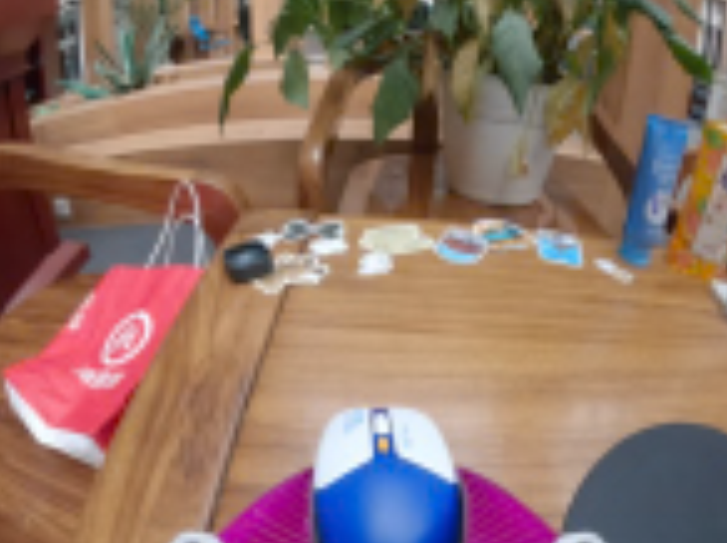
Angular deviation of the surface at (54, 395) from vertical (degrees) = 70
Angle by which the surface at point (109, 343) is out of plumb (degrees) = 75
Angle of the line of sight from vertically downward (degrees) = 56
